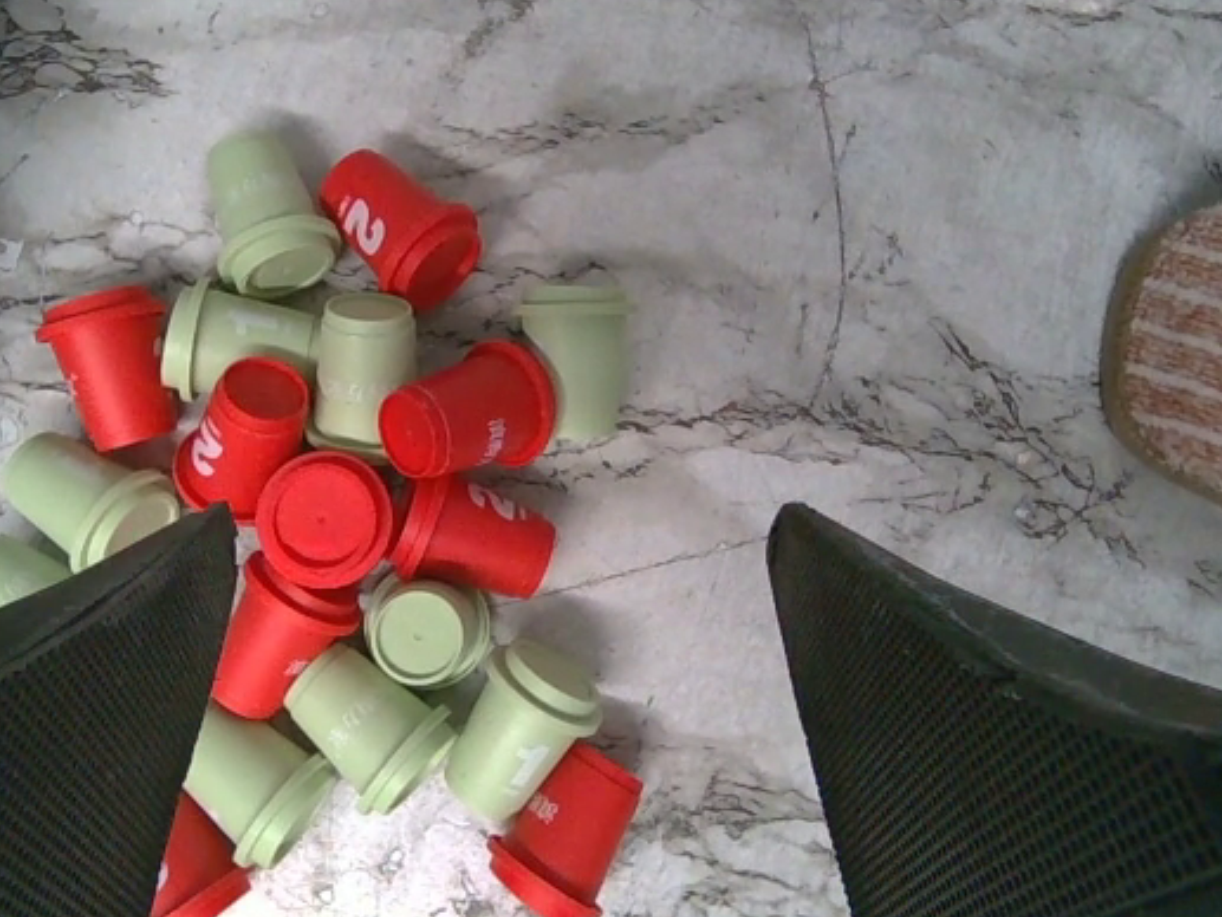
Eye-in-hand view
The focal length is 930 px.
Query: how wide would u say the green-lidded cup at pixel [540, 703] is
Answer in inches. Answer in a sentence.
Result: The breadth of the green-lidded cup at pixel [540, 703] is about 1.1 in.
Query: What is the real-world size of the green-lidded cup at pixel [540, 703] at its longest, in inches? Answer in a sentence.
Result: The true length of the green-lidded cup at pixel [540, 703], not its pixel size, is 1.9 in.
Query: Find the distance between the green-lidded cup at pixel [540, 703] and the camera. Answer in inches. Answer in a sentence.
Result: The distance from the camera to the green-lidded cup at pixel [540, 703] is 9.8 in.
